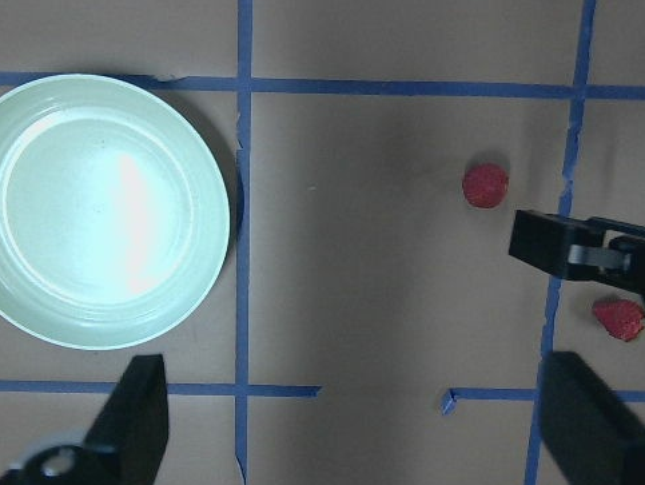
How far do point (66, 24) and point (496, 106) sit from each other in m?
0.303

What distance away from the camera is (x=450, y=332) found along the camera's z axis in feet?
1.600

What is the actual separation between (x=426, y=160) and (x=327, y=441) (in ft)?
0.778

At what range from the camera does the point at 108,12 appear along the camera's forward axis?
0.416 metres

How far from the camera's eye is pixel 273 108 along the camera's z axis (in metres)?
0.436

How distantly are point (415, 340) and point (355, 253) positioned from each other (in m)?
0.085

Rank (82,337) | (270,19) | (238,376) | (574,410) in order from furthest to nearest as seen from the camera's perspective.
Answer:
(238,376) → (82,337) → (270,19) → (574,410)

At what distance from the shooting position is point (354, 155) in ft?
1.468

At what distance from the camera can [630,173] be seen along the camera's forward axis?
1.506 feet

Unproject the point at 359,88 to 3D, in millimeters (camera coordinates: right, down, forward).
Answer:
(26, -107, 434)

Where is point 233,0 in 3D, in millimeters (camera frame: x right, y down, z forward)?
(-61, -164, 416)

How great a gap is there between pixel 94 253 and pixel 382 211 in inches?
8.40

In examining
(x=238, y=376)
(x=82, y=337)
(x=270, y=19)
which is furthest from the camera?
(x=238, y=376)

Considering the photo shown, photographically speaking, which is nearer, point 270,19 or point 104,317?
point 270,19

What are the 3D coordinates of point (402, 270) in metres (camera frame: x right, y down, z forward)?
(0.060, 0.021, 0.472)

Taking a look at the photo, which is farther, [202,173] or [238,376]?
[238,376]

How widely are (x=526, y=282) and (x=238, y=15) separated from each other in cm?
28.7

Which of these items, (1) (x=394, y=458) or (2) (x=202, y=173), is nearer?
(2) (x=202, y=173)

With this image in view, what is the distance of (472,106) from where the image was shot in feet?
1.445

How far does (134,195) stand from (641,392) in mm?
424

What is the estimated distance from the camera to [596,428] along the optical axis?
0.121m

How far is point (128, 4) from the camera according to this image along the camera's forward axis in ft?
1.362

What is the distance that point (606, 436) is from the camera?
0.117m
